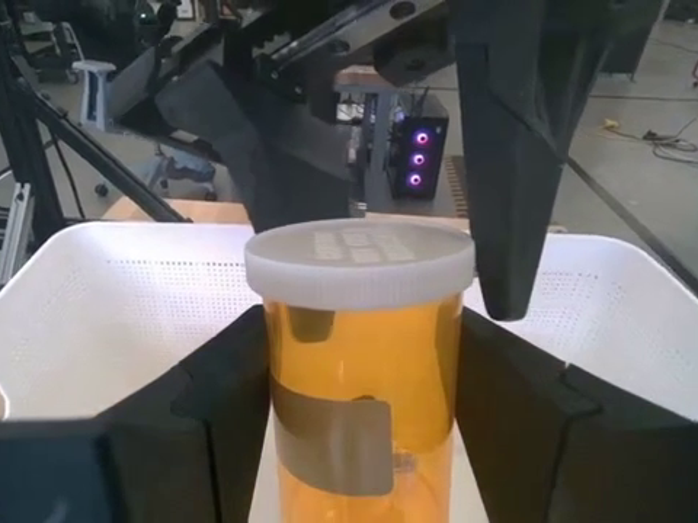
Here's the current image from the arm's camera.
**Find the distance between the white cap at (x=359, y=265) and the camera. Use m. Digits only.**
0.082

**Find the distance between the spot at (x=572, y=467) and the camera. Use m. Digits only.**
0.063

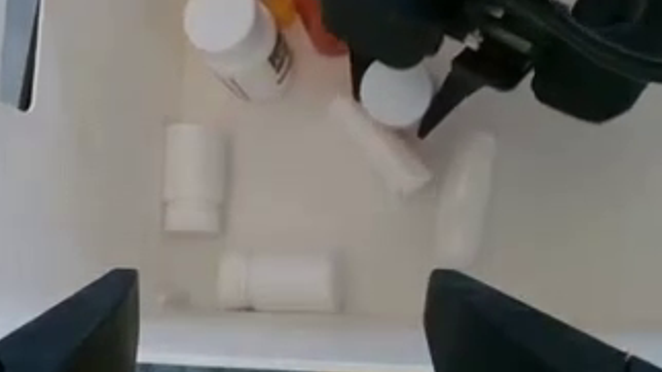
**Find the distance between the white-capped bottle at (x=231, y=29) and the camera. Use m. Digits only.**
0.376

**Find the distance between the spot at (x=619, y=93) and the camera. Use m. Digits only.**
0.296

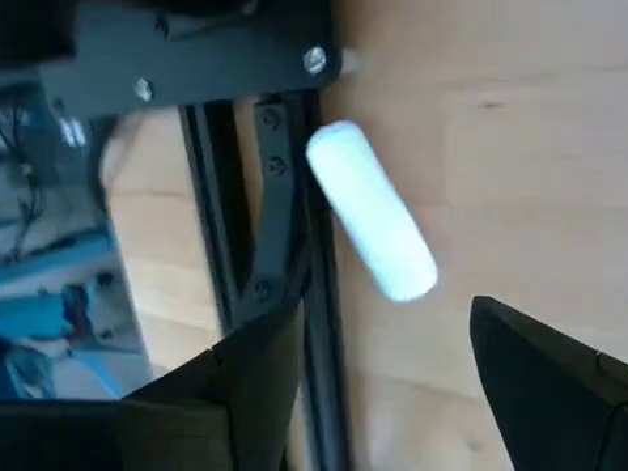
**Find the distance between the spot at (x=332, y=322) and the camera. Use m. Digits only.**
0.221

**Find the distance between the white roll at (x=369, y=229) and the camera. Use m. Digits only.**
0.178

